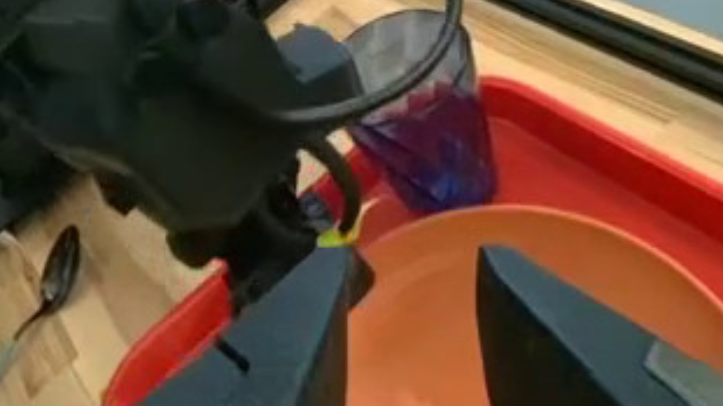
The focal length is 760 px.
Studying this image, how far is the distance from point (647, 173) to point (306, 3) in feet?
1.234

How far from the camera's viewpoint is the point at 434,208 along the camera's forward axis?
0.470 m

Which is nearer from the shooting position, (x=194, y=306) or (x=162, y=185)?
(x=162, y=185)

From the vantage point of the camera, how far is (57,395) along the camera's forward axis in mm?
526

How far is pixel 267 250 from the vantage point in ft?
1.023

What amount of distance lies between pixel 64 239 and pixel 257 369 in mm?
585

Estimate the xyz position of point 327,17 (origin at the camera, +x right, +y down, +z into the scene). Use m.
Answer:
(-0.030, -0.167, 0.670)

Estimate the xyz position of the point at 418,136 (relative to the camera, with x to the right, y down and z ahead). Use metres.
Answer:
(0.030, -0.036, 0.405)

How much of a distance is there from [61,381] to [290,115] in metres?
0.383

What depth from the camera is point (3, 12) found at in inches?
9.14

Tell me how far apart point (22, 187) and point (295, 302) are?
0.629 metres

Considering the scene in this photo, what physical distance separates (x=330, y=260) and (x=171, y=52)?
12.8cm

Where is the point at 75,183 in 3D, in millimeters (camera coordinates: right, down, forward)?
(-252, -18, 663)

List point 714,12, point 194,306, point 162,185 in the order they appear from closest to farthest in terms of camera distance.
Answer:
point 162,185, point 194,306, point 714,12

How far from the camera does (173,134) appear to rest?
0.214 meters

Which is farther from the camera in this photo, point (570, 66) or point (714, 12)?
point (714, 12)

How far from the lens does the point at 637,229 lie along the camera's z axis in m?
0.433

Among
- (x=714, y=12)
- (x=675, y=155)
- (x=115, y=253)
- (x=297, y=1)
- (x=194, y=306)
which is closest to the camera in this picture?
(x=675, y=155)

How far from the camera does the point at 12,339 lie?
1.873 feet

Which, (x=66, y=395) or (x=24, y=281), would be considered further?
(x=24, y=281)

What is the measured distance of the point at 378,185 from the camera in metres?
0.524

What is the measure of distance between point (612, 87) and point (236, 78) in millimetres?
352

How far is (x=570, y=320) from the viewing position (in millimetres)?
82
